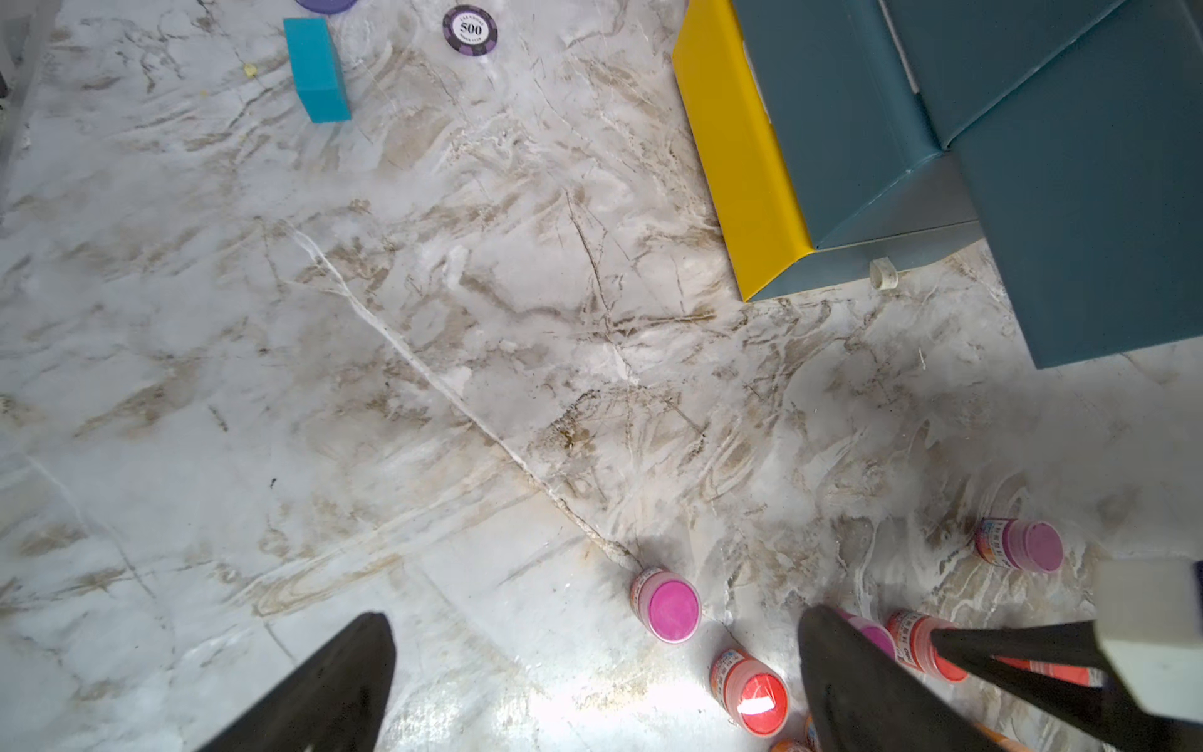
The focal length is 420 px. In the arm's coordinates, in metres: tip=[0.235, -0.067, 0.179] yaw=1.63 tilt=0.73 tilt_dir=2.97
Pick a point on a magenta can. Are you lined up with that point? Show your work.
Magenta can: at (666, 604)
Spot straight below the gripper: (539, 547)
Error right in the picture ≈ 0.069 m
Error up in the picture ≈ -0.026 m
Picture right, in the arm's axes = (cos(yaw), sin(yaw)) = (cos(1.63), sin(1.63)) = (-0.059, 0.998)
Picture up, in the arm's axes = (-sin(yaw), cos(yaw)) = (-0.998, -0.059)
Move = error right × picture right + error up × picture up = 0.069 × (-0.059, 0.998) + (-0.026) × (-0.998, -0.059) = (0.022, 0.070) m
New position = tip + move = (0.235, -0.067) + (0.022, 0.070) = (0.257, 0.003) m
Distance to move = √(0.022² + 0.070²) = 0.073 m
Lined up (within 0.02 m)? 0.073 ≥ 0.02, so no
